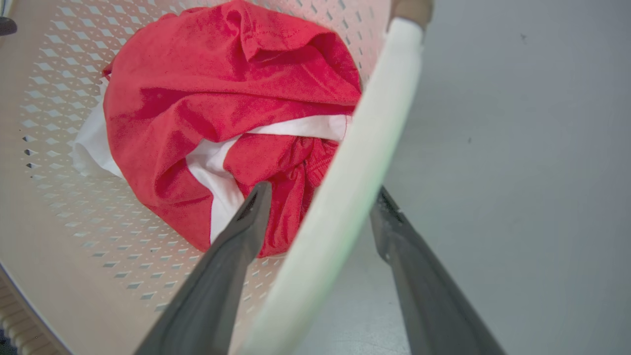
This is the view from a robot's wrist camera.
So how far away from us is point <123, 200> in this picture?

226 mm

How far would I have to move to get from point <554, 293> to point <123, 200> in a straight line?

384 mm

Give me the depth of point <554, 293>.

183 mm

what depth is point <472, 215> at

201 mm

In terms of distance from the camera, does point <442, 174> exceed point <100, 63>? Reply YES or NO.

NO

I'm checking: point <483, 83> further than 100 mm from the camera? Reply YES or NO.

YES

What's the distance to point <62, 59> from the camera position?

218 mm

